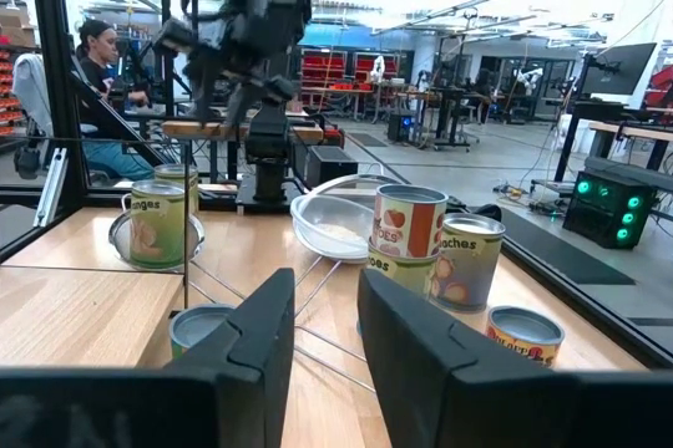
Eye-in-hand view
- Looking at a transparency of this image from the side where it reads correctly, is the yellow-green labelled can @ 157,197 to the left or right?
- Left
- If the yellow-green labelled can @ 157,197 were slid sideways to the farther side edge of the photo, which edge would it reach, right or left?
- Right
